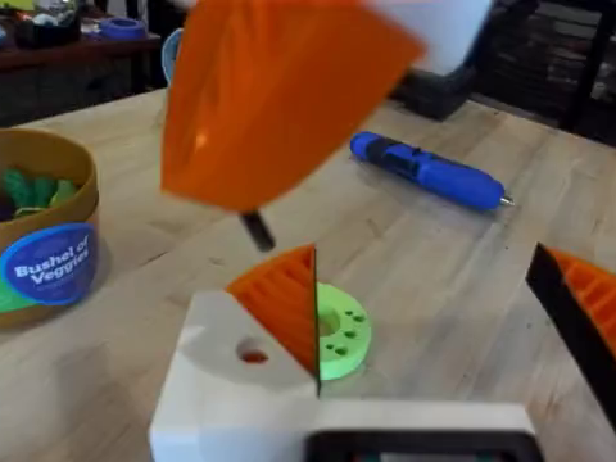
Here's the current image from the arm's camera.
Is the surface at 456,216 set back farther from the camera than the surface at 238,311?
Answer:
yes
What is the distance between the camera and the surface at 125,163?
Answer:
55.2 cm
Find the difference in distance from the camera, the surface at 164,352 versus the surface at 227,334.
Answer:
24.3 cm
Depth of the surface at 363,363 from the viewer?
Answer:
35.4 cm
